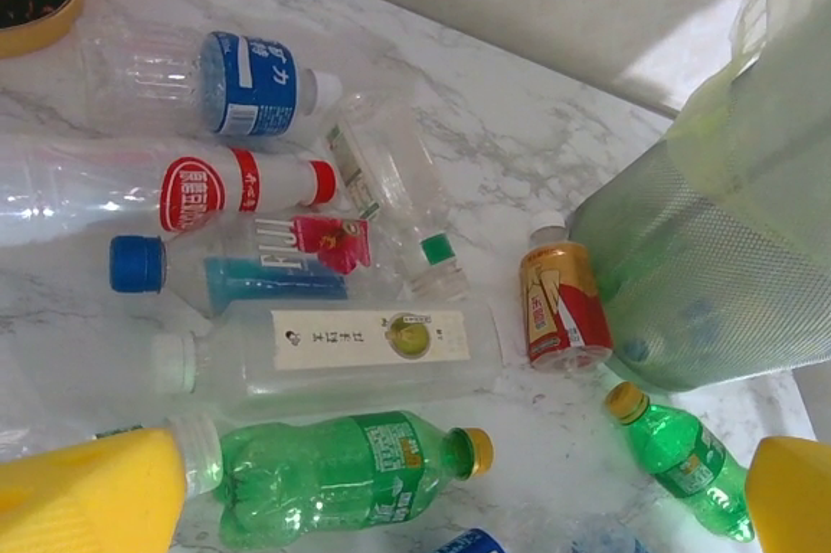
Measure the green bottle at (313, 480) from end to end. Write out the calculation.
Physical size ≈ 15.8 cm
Opposite edges: (216, 490), (490, 464)
Apparent size = √((490 − 216)² + (490 − 464)²) = 275 px
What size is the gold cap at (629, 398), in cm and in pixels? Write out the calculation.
Physical size ≈ 2.9 cm
Opposite edges: (613, 415), (639, 389)
Apparent size = √((639 − 613)² + (415 − 389)²) = 37 px
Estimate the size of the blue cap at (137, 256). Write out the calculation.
Physical size ≈ 2.9 cm
Opposite edges: (137, 236), (137, 293)
Apparent size = 293 − 236 = 57 px
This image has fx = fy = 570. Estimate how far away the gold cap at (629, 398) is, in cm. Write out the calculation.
Distance = focal length × physical size / apparent size = 570 × 2.9 / 37 = 44.7 cm
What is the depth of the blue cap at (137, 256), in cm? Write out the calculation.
Distance = focal length × physical size / apparent size = 570 × 2.9 / 57 = 29.0 cm
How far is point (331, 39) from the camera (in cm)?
48.7
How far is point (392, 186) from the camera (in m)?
0.39
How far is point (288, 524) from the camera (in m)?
0.27
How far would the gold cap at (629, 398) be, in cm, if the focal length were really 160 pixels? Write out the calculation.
Distance = focal length × physical size / apparent size = 160 × 2.9 / 37 = 12.5 cm
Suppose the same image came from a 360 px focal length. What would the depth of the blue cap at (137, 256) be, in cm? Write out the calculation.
Distance = focal length × physical size / apparent size = 360 × 2.9 / 57 = 18.3 cm
